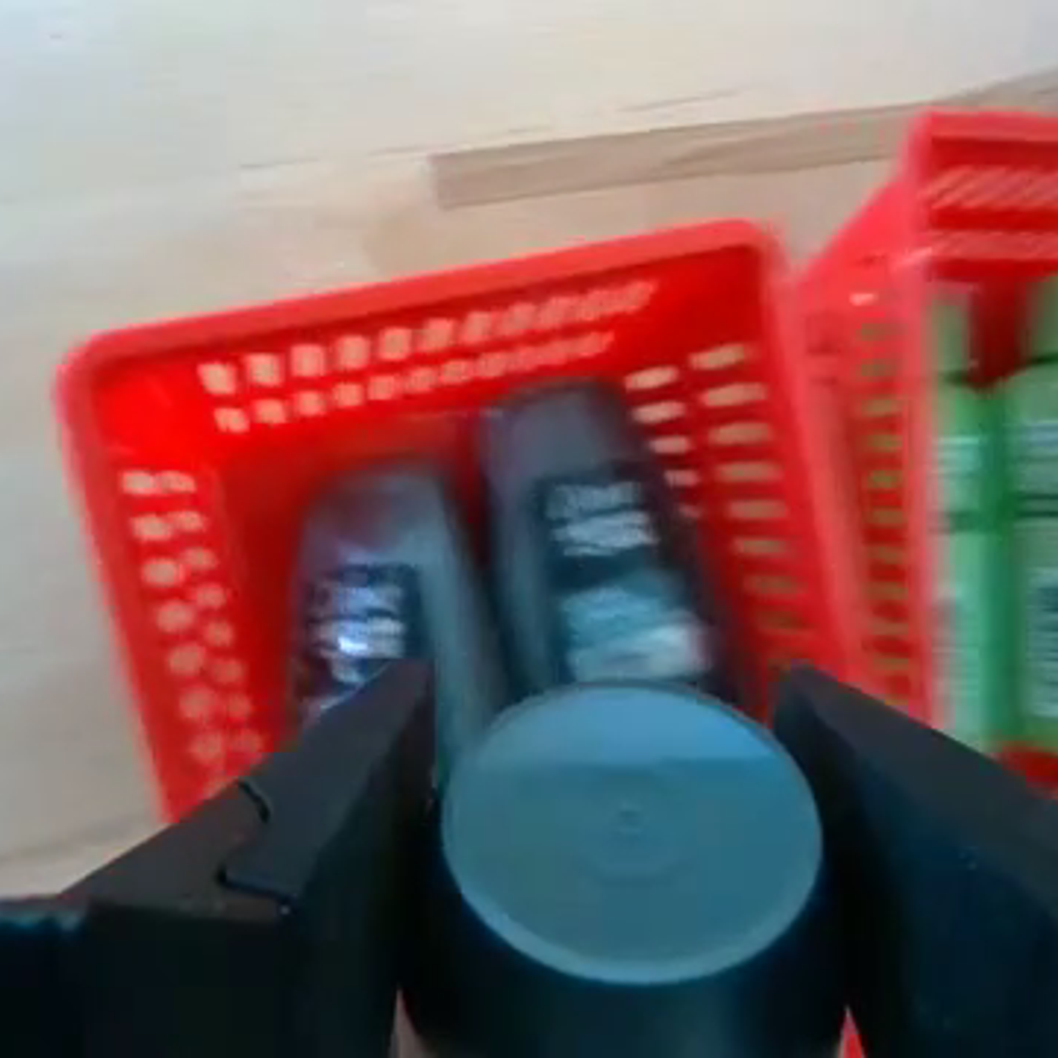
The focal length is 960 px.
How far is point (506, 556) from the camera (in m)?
0.182
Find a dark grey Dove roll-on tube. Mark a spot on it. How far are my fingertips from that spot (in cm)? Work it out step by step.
Where the fingertips would meet: at (604, 704), depth ≈ 11.0 cm
Dark grey Dove roll-on tube: at (621, 938), depth ≈ 7.0 cm
Ahead = object depth - fingertip depth = 7.0 - 11.0 = -4.0 cm
Right of the fingertips ≈ -0.2 cm
Down from the fingertips ≈ 1.1 cm
Total distance = √(ahead² + right² + down²) = √((-4.0)² + (-0.2)² + 1.1²) = 4.2 cm
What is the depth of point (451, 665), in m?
0.168
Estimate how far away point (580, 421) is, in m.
0.184
